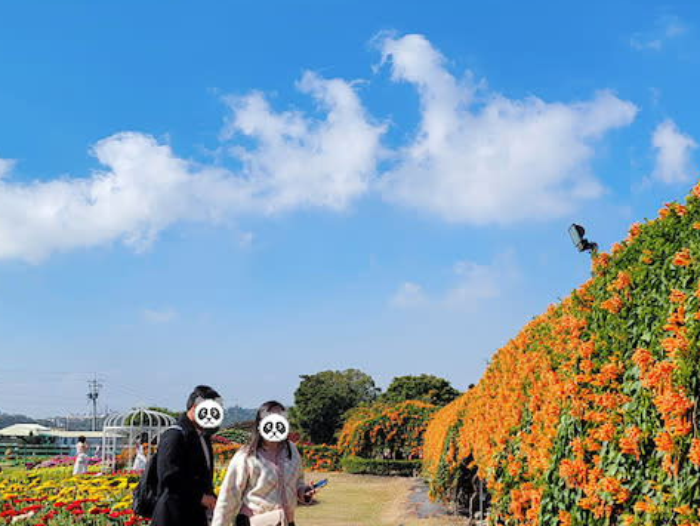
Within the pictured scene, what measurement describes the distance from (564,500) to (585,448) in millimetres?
527

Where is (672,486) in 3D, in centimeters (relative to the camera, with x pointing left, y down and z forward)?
(-164, 113, 377)

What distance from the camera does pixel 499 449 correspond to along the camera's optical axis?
789 centimetres

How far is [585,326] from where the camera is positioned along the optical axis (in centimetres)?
573

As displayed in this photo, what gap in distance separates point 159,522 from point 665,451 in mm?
3520

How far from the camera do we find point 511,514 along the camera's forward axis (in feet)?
22.2

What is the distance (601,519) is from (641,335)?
1.16 metres

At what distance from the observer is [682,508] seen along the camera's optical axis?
3.64 metres

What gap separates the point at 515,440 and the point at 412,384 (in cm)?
4255

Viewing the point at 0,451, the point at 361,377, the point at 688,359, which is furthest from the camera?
the point at 361,377

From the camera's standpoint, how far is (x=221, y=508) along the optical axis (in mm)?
5132

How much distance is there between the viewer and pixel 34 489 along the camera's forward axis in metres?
10.9

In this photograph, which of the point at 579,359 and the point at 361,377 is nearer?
the point at 579,359

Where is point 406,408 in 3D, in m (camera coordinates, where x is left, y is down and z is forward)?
(-2.44, 6.27, 32.81)

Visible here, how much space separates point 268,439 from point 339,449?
107 ft

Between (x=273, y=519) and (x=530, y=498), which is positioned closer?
(x=273, y=519)

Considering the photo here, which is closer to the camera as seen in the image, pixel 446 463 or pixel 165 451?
pixel 165 451

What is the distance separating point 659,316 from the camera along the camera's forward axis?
4.32 m

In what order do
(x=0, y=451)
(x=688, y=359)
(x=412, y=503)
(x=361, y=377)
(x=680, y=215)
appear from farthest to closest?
(x=361, y=377) → (x=0, y=451) → (x=412, y=503) → (x=680, y=215) → (x=688, y=359)

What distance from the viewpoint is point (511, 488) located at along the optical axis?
7.12 m

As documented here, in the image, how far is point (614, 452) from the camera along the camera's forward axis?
4399 mm

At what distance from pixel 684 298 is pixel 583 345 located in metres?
1.53

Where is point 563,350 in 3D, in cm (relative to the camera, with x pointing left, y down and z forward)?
(-182, 75, 648)
